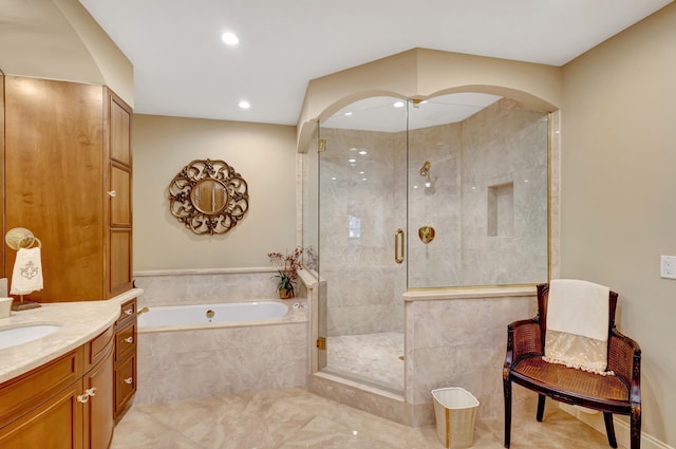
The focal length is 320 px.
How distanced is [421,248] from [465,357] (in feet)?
3.32

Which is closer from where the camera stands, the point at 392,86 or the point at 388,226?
the point at 392,86

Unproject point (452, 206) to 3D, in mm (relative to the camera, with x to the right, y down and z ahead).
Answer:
(1166, -183, 3227)

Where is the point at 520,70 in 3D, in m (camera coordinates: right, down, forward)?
(1.38, -1.16, 2.39)

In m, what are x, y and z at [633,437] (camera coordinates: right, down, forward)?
(1.44, 1.04, 1.55)

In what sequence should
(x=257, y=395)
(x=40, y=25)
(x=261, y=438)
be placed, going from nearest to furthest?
(x=40, y=25) → (x=261, y=438) → (x=257, y=395)

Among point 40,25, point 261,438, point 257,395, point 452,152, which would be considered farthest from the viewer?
point 452,152

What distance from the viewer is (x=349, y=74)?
2.51 m

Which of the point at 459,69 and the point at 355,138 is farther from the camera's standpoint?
the point at 355,138

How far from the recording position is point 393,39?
2104 millimetres

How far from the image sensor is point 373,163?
3.58 metres

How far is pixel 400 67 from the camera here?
227 centimetres

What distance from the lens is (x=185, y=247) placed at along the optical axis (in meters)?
3.71

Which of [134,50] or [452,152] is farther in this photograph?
[452,152]

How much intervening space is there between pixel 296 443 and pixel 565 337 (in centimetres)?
192

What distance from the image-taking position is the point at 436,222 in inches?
126

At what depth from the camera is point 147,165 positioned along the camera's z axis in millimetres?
3609

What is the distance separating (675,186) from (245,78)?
119 inches

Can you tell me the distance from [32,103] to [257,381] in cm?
251

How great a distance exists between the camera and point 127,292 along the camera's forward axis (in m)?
2.25

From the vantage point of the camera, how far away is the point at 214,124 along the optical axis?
3.78 meters

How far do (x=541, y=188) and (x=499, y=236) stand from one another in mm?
581

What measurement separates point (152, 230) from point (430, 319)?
3.16 meters
